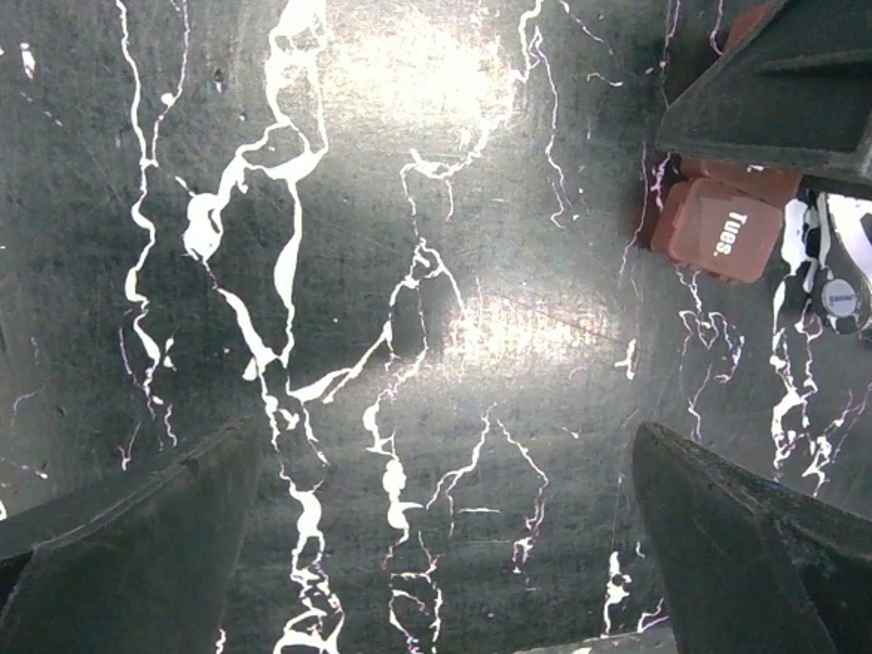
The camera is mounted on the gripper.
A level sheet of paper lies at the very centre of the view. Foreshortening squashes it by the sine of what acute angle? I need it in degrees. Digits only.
72
